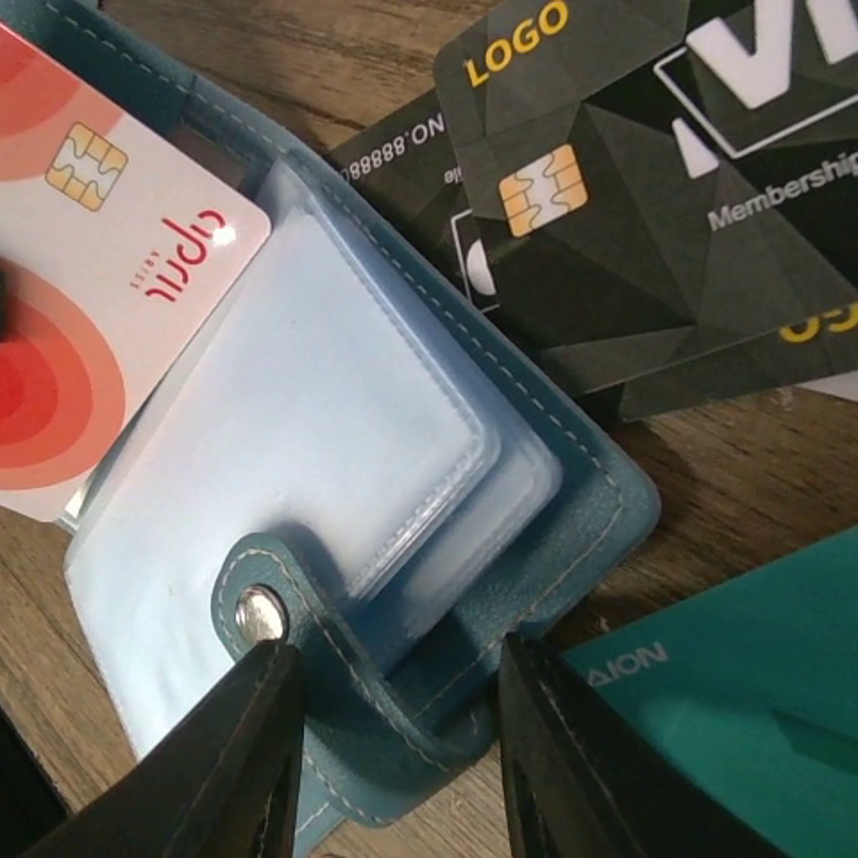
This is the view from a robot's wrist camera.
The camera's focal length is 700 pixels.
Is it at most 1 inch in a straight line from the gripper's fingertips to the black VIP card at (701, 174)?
no
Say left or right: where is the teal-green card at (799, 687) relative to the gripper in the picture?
right
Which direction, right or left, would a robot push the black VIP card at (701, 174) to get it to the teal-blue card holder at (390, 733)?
left
